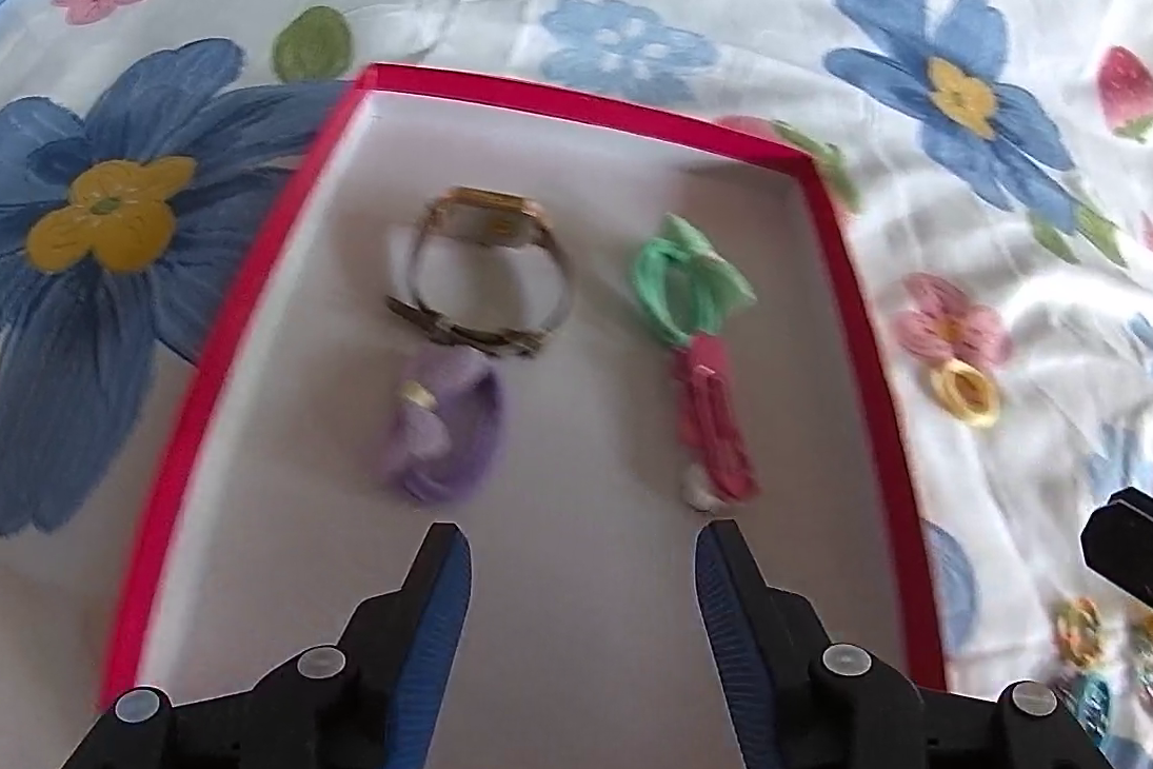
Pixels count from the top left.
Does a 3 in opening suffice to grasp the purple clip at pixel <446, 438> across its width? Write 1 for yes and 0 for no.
1
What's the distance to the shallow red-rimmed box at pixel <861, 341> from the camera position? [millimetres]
approx. 227 mm
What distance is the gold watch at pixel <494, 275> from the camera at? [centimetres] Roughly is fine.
approx. 23 cm
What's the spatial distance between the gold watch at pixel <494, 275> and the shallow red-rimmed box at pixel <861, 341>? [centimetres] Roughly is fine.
approx. 14 cm
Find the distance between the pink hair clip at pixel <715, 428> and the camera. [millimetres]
approx. 206 mm
